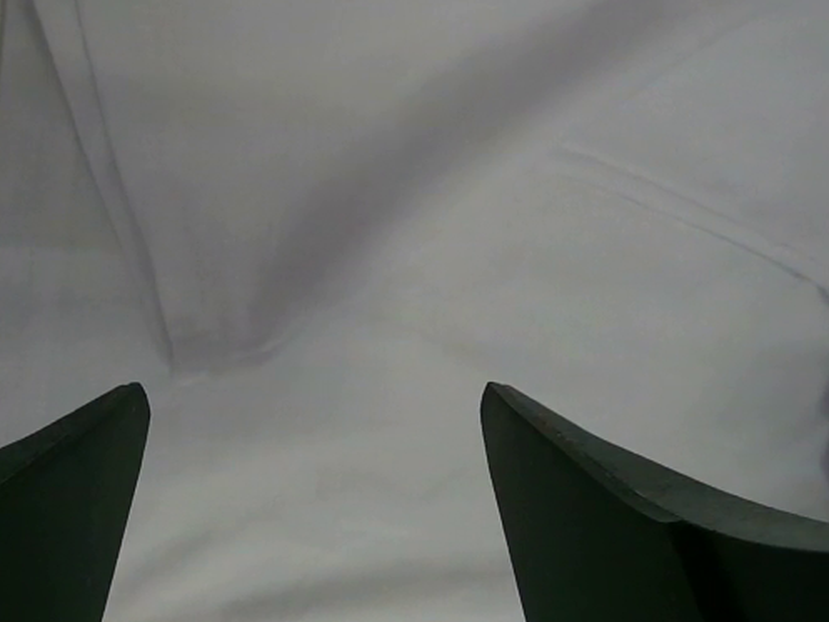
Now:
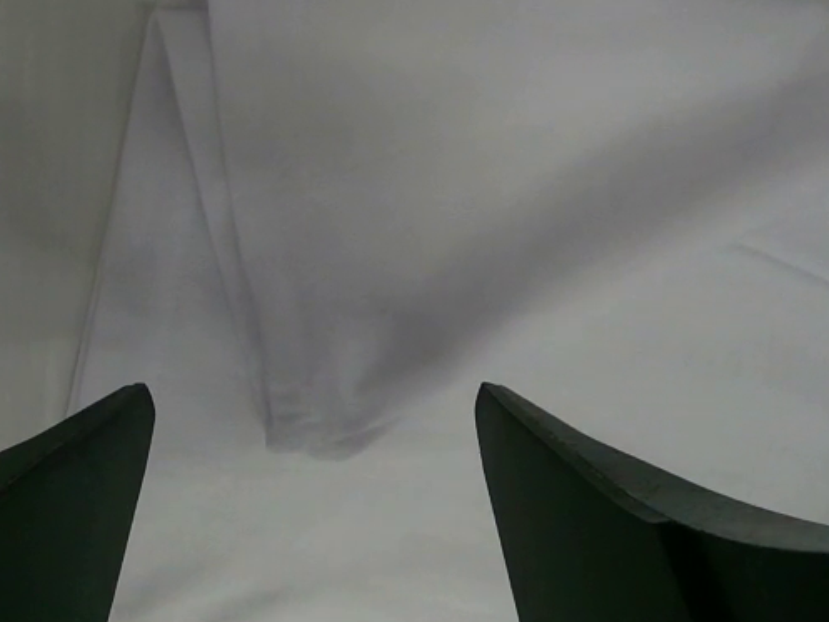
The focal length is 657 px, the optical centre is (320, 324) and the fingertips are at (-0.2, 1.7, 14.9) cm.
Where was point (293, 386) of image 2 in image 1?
[189, 312]
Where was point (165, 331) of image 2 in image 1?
[57, 272]
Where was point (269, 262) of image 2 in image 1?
[153, 196]
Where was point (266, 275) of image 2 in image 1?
[151, 208]
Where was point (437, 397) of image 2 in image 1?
[327, 311]
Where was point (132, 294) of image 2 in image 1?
[20, 239]
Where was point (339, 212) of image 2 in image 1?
[215, 143]
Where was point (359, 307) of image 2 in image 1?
[244, 229]
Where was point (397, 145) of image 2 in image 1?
[262, 79]
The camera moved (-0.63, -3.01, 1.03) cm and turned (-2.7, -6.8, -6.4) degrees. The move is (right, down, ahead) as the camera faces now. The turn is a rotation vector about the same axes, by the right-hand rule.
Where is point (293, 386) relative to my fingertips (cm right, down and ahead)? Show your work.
In image 1: (189, 312)
Lens distortion: small
Corrected for the turn = (189, 312) rotated by (2.7, 6.8, 6.4) degrees = (272, 271)
Parallax in y = 271 − 386 = -115 px
Pixels from centre = 271 − 324 = -53 px
Depth = (focal length × move down − pixels from centre × move ahead) ÷ parallax = (657 × (-3.01) − (-53) × 1.03) ÷ (-115) = (-1977.57 − (-54.59)) ÷ (-115) = -1922.98 ÷ (-115) = 16.7 cm
Right of the camera = (x − centre x) × depth ÷ focal length = (293 − 320) × 16.7 ÷ 657 = -0.7 cm
Down from the camera = (y − centre y) × depth ÷ focal length = (386 − 324) × 16.7 ÷ 657 = 1.6 cm
Offset = (right, down, depth) − fingertips = (-0.7, 1.6, 16.7) − (-0.2, 1.7, 14.9) = (-0.5, -0.1, 1.8) cm
Would the fingertips close on that exact spot? maybe
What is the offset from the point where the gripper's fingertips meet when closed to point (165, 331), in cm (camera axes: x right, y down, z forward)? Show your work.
In image 1: (57, 272)
Lens distortion: small
Corrected for the turn = (57, 272) rotated by (2.7, 6.8, 6.4) degrees = (151, 219)
Parallax in y = 219 − 331 = -112 px
Pixels from centre = 219 − 324 = -105 px
Depth = (focal length × move down − pixels from centre × move ahead) ÷ parallax = (657 × (-3.01) − (-105) × 1.03) ÷ (-112) = (-1977.57 − (-108.15)) ÷ (-112) = -1869.42 ÷ (-112) = 16.7 cm
Right of the camera = (x − centre x) × depth ÷ focal length = (165 − 320) × 16.7 ÷ 657 = -3.9 cm
Down from the camera = (y − centre y) × depth ÷ focal length = (331 − 324) × 16.7 ÷ 657 = 0.2 cm
Offset = (right, down, depth) − fingertips = (-3.9, 0.2, 16.7) − (-0.2, 1.7, 14.9) = (-3.7, -1.5, 1.8) cm
Would the fingertips close on that exact spot? no
